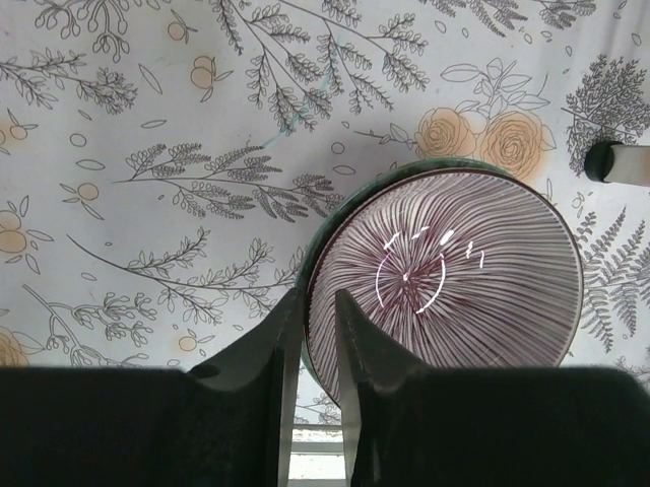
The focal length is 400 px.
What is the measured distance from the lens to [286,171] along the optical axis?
0.19 meters

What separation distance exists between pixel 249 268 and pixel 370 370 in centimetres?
13.8

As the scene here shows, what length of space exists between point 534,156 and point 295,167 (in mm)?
133

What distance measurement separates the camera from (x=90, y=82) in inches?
6.58

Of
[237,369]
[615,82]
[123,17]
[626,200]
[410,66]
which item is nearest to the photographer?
[237,369]

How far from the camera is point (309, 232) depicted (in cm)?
20.4

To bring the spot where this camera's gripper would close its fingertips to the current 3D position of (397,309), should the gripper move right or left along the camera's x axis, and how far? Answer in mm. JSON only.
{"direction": "right", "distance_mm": 39}

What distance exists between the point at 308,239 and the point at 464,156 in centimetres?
9.4

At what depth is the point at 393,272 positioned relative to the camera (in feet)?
0.64

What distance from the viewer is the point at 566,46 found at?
20.1cm

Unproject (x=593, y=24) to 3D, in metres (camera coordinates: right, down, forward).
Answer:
(0.137, -0.115, 0.201)

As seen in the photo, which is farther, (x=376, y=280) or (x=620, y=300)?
(x=620, y=300)

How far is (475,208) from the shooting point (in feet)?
0.57

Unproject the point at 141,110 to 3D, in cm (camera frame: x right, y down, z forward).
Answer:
(-8.2, -6.2, 17.4)

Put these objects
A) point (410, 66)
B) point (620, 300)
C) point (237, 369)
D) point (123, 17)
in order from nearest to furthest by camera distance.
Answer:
point (237, 369)
point (123, 17)
point (410, 66)
point (620, 300)

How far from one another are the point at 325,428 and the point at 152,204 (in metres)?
0.17

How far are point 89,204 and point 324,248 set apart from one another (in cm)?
11.4

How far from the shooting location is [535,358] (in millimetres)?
172

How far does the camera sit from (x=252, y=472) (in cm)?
6.1

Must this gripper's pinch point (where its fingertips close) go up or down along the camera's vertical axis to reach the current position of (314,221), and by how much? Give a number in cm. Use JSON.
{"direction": "up", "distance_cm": 3.3}

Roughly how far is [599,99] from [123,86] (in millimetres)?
242

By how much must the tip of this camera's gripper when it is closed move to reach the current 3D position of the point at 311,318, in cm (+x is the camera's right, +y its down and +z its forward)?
(-0.2, 0.8, 0.3)

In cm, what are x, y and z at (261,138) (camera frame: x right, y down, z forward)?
(-3.1, -5.2, 18.7)

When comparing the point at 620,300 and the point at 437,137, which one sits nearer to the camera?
the point at 437,137

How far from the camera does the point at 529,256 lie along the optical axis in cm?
17.1

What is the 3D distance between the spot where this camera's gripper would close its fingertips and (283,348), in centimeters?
5.8

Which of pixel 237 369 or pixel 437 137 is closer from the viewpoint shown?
pixel 237 369
